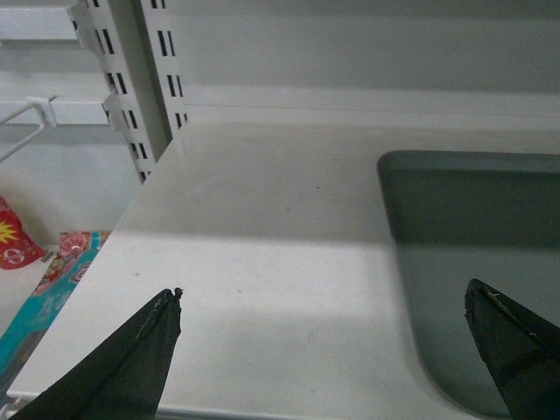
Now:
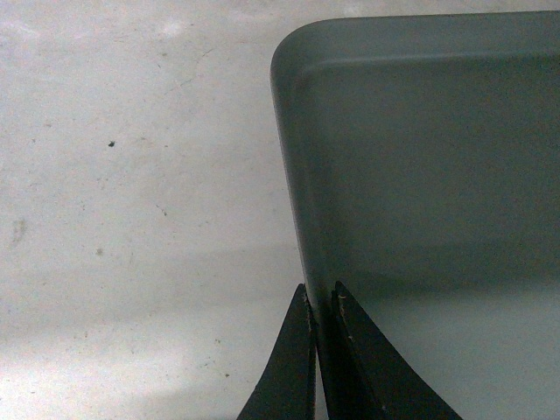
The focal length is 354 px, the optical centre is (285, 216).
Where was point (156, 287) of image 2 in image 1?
[337, 234]
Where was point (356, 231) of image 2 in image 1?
[416, 224]
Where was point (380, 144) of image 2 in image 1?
[429, 200]
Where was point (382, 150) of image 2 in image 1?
[430, 202]
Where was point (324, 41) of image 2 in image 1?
[407, 160]
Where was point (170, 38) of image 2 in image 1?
[338, 154]
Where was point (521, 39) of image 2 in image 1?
[503, 168]
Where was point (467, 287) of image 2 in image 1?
[460, 246]
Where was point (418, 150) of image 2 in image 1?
[446, 203]
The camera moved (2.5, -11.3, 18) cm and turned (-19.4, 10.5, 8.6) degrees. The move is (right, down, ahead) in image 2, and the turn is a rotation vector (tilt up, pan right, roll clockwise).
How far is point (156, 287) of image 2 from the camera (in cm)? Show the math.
Same point in image 1: (337, 234)
Lens distortion: small
Corrected for the turn = (337, 234) rotated by (19.4, -10.5, -8.6) degrees = (265, 108)
Disparity in y = 108 - 287 = -179 px
Pixels from centre = 108 - 216 = -108 px
Depth = (focal length · move down - pixels from centre · move ahead) / disparity = (354 · (-11.3) - (-108) · 18) / (-179) = (-4000.2 - (-1944)) / (-179) = -2056.2 / (-179) = 11.5 cm
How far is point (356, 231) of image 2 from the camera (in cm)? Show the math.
Same point in image 1: (416, 224)
Lens distortion: small
Corrected for the turn = (416, 224) rotated by (19.4, -10.5, -8.6) degrees = (342, 88)
Disparity in y = 88 - 231 = -143 px
Pixels from centre = 88 - 216 = -128 px
Depth = (focal length · move down - pixels from centre · move ahead) / disparity = (354 · (-11.3) - (-128) · 18) / (-143) = (-4000.2 - (-2304)) / (-143) = -1696.2 / (-143) = 11.9 cm
